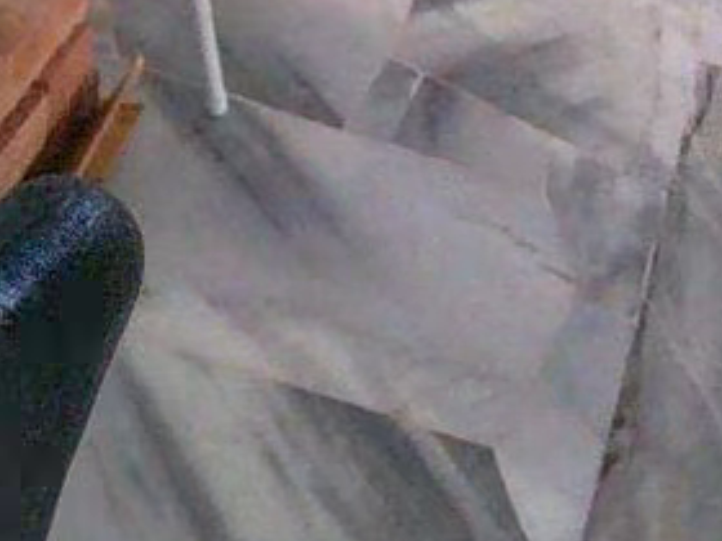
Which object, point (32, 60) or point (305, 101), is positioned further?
point (305, 101)

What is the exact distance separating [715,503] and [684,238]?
0.31m

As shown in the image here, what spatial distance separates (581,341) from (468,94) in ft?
1.12

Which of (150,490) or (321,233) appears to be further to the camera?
(321,233)

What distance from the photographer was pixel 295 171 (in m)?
1.10

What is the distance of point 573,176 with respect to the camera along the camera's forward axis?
118.0cm

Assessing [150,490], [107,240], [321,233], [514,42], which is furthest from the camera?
[514,42]

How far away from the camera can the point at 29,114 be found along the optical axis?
90.9 centimetres

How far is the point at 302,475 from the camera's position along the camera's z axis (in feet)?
3.00

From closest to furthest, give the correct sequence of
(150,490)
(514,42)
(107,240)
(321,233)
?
(107,240) < (150,490) < (321,233) < (514,42)

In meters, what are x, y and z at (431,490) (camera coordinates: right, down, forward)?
(0.061, 0.192, 0.930)

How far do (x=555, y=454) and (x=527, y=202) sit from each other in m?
0.30

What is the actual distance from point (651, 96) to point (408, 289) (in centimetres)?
45.7

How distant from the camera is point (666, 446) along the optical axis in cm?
100.2

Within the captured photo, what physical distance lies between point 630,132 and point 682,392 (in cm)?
34.8

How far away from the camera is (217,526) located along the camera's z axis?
87.6 cm

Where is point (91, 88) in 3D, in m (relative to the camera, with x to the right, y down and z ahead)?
(-0.266, -0.179, 1.028)

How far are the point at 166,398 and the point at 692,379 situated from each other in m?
0.51

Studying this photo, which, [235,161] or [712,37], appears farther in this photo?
[712,37]

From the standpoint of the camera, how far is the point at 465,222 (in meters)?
1.11

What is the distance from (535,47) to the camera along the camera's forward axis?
4.248 ft

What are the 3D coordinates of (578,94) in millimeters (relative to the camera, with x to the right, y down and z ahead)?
(261, -213, 1263)

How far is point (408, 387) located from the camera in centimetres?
98.2
